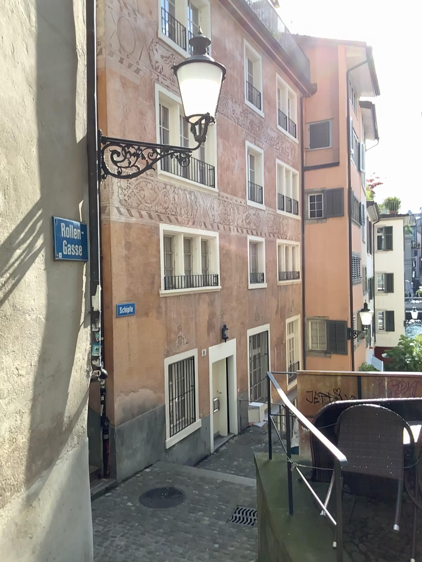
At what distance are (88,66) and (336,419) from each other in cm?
332

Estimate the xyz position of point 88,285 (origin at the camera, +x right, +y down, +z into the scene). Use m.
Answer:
(-1.00, 0.05, 3.80)

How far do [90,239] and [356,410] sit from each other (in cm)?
241

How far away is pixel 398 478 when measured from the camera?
3.06 metres

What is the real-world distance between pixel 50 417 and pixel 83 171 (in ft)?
6.22

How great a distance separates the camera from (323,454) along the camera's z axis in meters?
4.18

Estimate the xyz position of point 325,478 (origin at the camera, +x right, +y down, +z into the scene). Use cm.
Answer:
(99, 174, 409)

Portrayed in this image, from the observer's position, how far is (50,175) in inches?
128

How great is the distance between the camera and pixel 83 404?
3770 millimetres

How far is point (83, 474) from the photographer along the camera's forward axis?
12.4ft

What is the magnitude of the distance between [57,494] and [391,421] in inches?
95.2

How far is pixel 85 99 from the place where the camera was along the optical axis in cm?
370

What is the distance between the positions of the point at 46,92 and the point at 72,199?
78 cm

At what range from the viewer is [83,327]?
148 inches

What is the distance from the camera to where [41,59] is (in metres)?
3.15

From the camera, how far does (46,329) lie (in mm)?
3164

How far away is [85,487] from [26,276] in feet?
6.38

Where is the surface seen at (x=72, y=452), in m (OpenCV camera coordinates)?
(-1.08, 1.34, 3.62)
